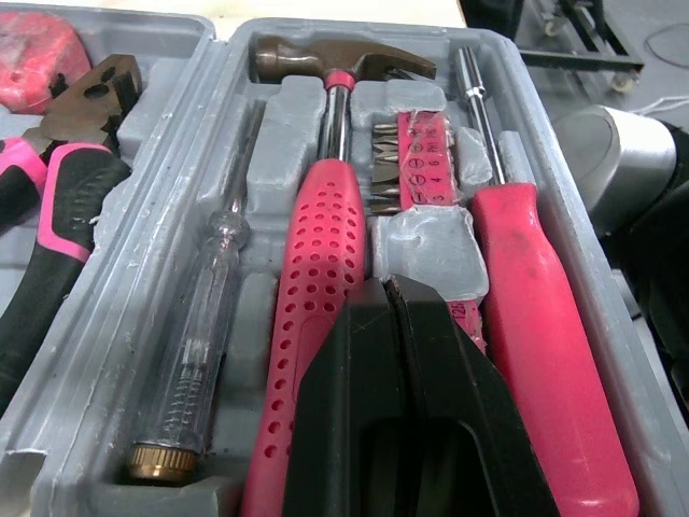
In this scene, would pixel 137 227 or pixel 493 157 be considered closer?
pixel 137 227

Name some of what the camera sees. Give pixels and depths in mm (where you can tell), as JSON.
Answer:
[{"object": "red screwdriver", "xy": [538, 303], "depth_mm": 97}, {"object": "clear-handled screwdriver", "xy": [205, 311]}, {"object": "hammer", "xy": [323, 248], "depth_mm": 105}, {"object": "bit holder", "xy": [415, 144], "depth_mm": 134}]

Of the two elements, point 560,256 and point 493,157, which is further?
point 493,157

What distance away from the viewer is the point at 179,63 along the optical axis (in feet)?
0.510

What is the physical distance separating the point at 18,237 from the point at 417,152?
120mm

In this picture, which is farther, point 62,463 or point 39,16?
point 39,16

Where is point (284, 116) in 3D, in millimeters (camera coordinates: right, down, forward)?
(-20, -46, 137)

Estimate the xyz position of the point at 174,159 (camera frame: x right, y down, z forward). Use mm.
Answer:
(-48, -27, 118)

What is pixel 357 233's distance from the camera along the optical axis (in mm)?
111

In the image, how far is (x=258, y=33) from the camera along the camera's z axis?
165 mm

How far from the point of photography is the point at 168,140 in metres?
0.122

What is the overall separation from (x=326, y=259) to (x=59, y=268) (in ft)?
0.208

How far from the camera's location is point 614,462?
0.255 feet

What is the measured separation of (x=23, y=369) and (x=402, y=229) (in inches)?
3.64

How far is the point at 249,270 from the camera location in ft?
0.351

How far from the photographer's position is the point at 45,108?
0.439 feet

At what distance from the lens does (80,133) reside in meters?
0.128

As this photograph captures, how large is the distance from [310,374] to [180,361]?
0.116 feet
